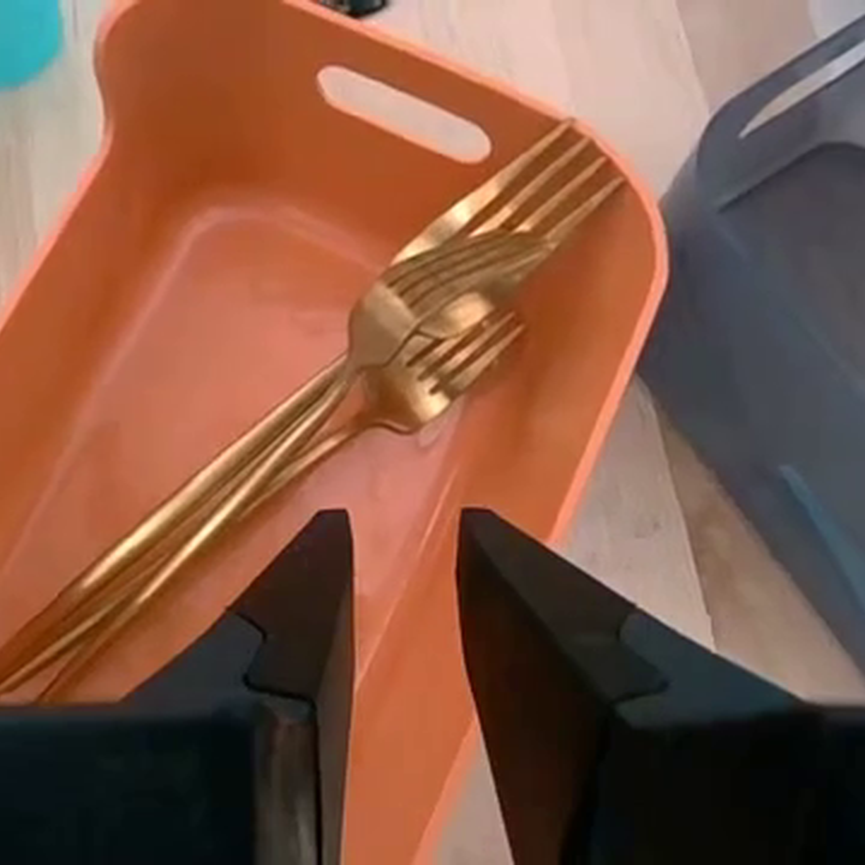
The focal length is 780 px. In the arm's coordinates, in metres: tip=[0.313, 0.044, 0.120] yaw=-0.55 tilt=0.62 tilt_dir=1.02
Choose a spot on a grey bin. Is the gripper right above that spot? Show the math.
Grey bin: at (863, 448)
Spot straight below the gripper: (361, 604)
Gap right in the image ≈ 0.117 m
Gap up in the image ≈ 0.033 m
Image right, in the arm's axes = (cos(yaw), sin(yaw)) = (cos(-0.55), sin(-0.55)) = (0.853, -0.523)
Image up, in the arm's axes = (-sin(yaw), cos(yaw)) = (0.523, 0.853)
Move = gap right · image right + gap up · image up = 0.117 · (0.853, -0.523) + 0.033 · (0.523, 0.853) = (0.117, -0.033) m
Goal = tip + move = (0.313, 0.044) + (0.117, -0.033) = (0.430, 0.011) m
Length of the move = √(0.117² + (-0.033)²) = 0.122 m
Lined up (within 0.02 m)? 0.122 ≥ 0.02, so no
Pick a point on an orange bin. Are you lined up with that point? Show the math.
Orange bin: at (255, 200)
Spot straight below the gripper: (361, 604)
Gap right in the image ≈ -0.033 m
Gap up in the image ≈ 0.126 m
Image right, in the arm's axes = (cos(yaw), sin(yaw)) = (cos(-0.55), sin(-0.55)) = (0.853, -0.523)
Image up, in the arm's axes = (-sin(yaw), cos(yaw)) = (0.523, 0.853)
Move = gap right · image right + gap up · image up = -0.033 · (0.853, -0.523) + 0.126 · (0.523, 0.853) = (0.038, 0.125) m
Goal = tip + move = (0.313, 0.044) + (0.038, 0.125) = (0.351, 0.169) m
Length of the move = √(0.038² + 0.125²) = 0.131 m
Lined up (within 0.02 m)? 0.131 ≥ 0.02, so no
